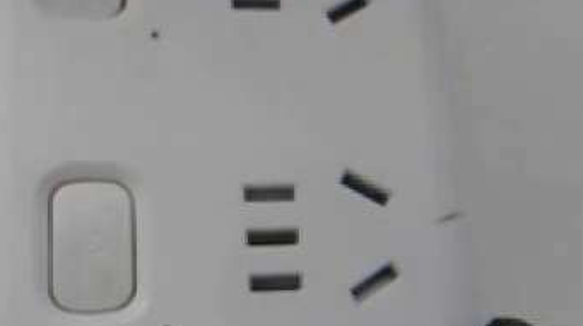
Q1. Width across the switch at pixel (91,210), please.
A1. 1.1 centimetres

Q2. Tell me the distance between the camera and the power strip.
A2. 11.2 centimetres

Q3. In the real world, how long is the switch at pixel (91,210)?
A3. 1.7 centimetres

